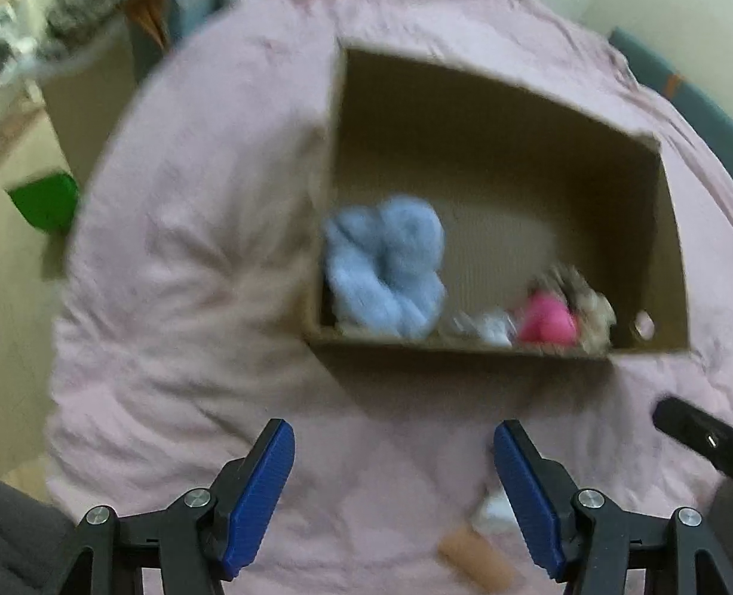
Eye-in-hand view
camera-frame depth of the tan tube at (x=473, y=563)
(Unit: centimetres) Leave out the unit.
16.9
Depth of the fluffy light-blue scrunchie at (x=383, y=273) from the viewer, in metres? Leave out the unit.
0.230
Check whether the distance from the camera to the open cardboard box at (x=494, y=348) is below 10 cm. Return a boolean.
false
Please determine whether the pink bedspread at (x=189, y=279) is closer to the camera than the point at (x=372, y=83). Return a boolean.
false
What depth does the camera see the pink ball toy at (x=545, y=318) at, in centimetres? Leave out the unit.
24.9
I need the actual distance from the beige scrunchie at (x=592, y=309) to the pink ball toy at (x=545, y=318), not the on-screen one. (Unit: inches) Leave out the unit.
1.6
